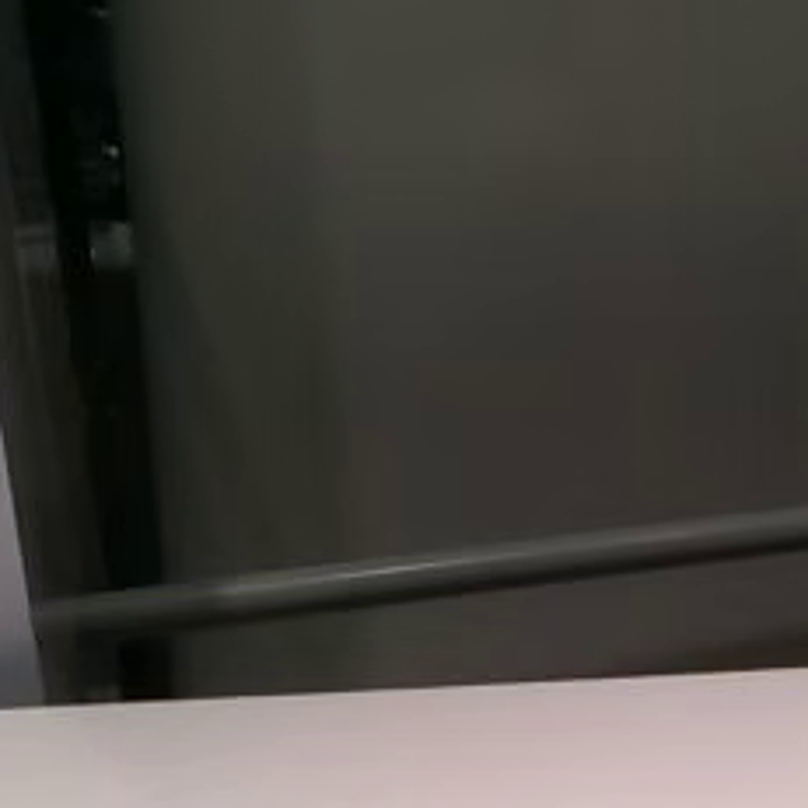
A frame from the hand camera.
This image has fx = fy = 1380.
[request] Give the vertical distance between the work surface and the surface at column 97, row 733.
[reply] 0.0 in.
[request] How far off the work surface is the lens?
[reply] 8.3 in.
